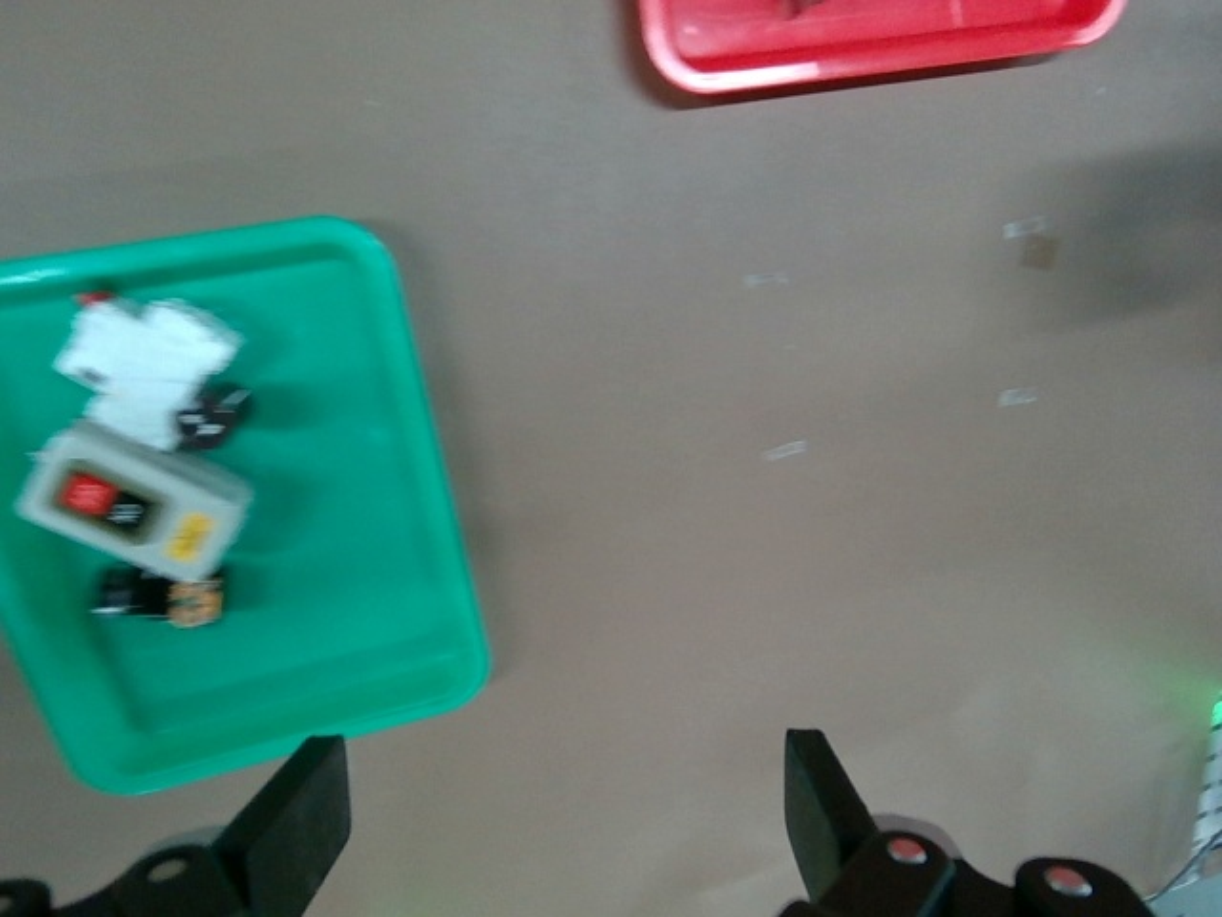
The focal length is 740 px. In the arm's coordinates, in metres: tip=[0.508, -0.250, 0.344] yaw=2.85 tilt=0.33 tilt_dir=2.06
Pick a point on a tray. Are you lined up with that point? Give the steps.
Tray: at (350, 635)
Going straight down, the gripper lands at: (478, 401)
Error right in the image ≈ -0.100 m
Error up in the image ≈ -0.157 m
Image right, in the arm's axes = (cos(yaw), sin(yaw)) = (cos(2.85), sin(2.85)) = (-0.958, 0.287)
Image up, in the arm's axes = (-sin(yaw), cos(yaw)) = (-0.287, -0.958)
Move = error right * image right + error up * image up = -0.100 * (-0.958, 0.287) + (-0.157) * (-0.287, -0.958) = (0.141, 0.122) m
Goal = tip + move = (0.508, -0.250) + (0.141, 0.122) = (0.649, -0.128) m
Distance to move = sqrt(0.141^2 + 0.122^2) = 0.186 m
Lined up (within 0.02 m)? 0.186 >= 0.02, so no
